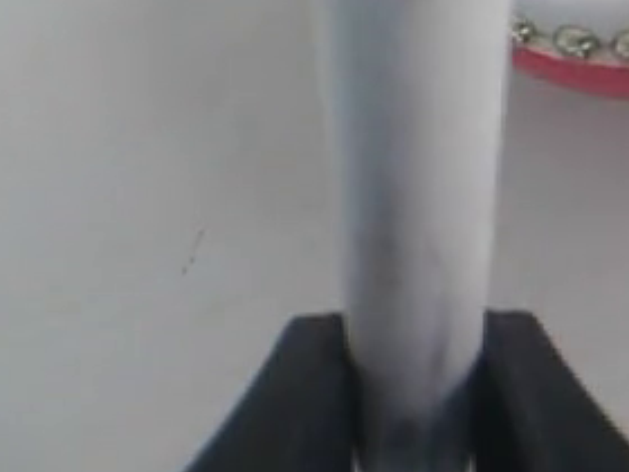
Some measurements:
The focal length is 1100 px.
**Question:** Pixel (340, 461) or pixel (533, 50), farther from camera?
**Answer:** Pixel (533, 50).

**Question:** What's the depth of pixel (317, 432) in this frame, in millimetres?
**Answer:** About 93 millimetres.

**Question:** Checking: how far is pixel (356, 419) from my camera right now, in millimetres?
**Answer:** About 116 millimetres.

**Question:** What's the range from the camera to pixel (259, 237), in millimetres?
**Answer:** About 366 millimetres.

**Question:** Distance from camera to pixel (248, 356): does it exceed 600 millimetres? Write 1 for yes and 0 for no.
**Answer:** 0

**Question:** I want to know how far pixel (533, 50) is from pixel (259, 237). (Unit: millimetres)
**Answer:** About 161 millimetres.

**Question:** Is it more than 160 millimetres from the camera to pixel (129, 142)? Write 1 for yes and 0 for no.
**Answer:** 1

